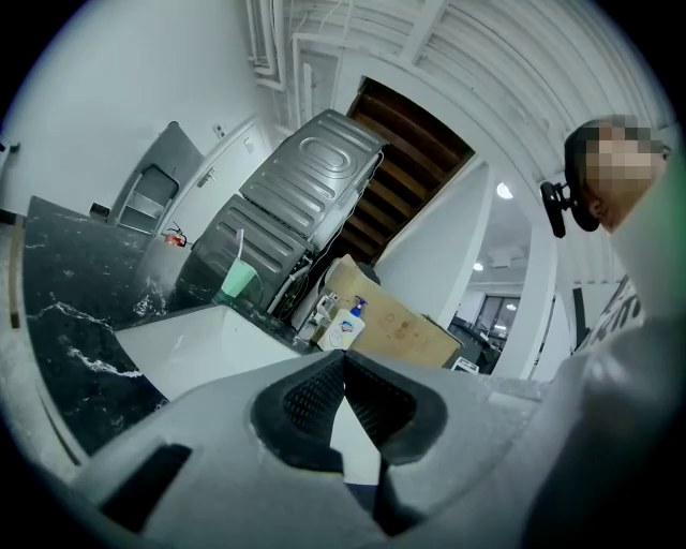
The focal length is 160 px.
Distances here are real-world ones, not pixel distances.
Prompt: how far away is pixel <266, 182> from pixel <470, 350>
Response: 68 inches

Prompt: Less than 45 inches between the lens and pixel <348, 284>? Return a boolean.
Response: true

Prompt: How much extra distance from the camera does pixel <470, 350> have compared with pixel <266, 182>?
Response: 8 inches

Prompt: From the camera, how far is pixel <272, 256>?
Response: 29 inches

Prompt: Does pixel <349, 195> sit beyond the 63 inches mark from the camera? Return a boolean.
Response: false

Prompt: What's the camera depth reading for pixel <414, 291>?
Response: 47 inches

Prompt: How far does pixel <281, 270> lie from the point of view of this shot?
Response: 29 inches

